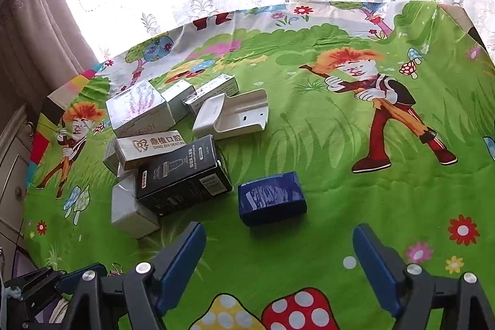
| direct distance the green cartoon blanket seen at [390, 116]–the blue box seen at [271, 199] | 6.5 in |
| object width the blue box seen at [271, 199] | 1.9 in |
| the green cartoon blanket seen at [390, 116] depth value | 8.5 in |
